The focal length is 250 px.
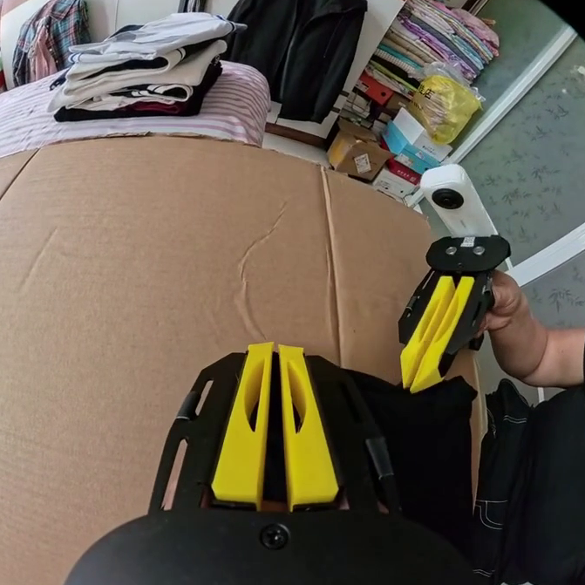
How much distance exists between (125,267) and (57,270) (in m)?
0.098

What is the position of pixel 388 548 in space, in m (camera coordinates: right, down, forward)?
(0.025, 0.056, 0.033)

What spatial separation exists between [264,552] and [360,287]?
34.5 centimetres

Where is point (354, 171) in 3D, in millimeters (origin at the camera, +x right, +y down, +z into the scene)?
(524, -1028, 1950)

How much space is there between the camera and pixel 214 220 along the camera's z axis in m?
0.323

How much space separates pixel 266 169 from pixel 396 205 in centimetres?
29.1

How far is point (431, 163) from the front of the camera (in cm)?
175.9

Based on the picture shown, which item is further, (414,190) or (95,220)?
(414,190)

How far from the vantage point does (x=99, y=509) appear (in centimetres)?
12.2

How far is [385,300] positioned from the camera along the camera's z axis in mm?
363

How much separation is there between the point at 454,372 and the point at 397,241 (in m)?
0.255

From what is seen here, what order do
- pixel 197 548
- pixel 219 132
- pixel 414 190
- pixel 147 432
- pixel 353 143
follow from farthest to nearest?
1. pixel 414 190
2. pixel 353 143
3. pixel 219 132
4. pixel 147 432
5. pixel 197 548

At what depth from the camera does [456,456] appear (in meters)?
0.219

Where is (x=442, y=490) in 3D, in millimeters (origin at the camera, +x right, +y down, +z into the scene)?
(189, 218, 196)

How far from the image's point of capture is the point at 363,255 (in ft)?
1.281

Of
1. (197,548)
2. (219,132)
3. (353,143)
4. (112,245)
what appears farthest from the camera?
(353,143)

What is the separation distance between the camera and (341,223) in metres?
0.408

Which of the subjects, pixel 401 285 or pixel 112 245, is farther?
pixel 401 285

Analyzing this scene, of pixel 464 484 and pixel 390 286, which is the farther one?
pixel 390 286

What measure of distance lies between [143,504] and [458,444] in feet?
1.190

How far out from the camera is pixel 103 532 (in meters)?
0.109

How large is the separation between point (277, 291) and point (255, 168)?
0.242m

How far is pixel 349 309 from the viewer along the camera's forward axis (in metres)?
0.328
